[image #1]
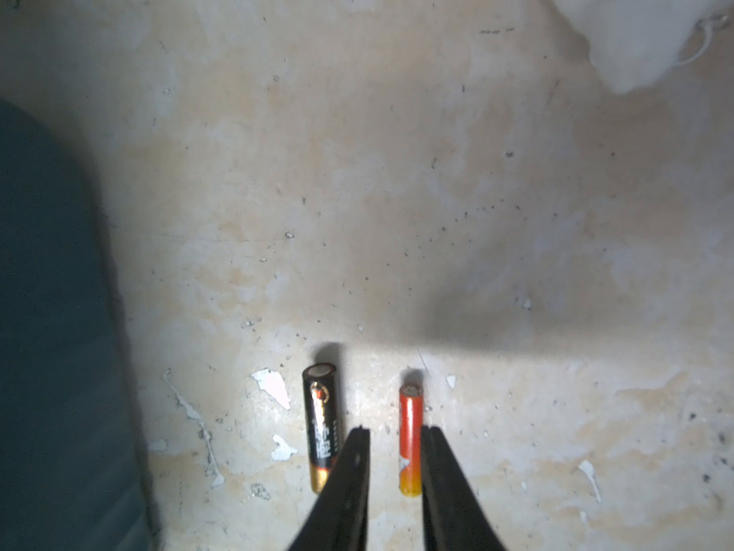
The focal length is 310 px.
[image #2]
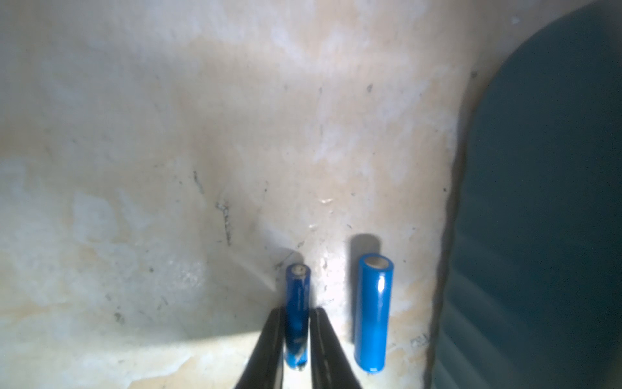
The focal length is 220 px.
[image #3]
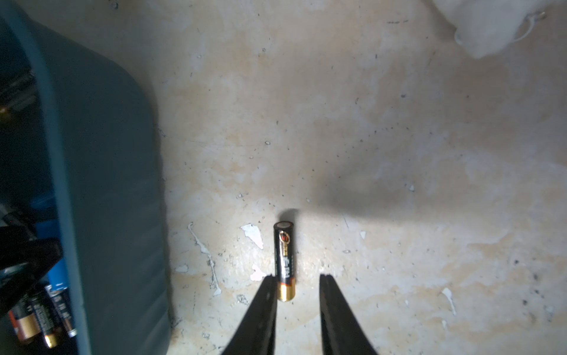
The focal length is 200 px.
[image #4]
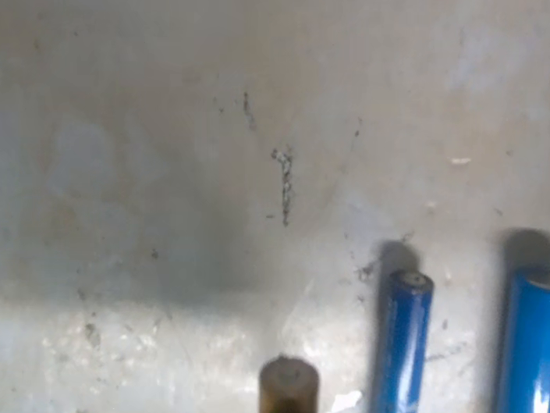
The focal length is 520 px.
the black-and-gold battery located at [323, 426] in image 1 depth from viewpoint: 124 mm.
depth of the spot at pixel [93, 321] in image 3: 87 mm.
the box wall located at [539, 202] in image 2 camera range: 62 mm.
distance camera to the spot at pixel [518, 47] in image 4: 109 mm.
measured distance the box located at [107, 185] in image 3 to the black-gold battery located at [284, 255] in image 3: 101 mm.
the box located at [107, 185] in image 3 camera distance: 94 mm.
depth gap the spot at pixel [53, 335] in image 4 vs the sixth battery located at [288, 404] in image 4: 40 mm.
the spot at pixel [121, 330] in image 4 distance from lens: 126 mm.
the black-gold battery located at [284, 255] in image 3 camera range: 130 mm.
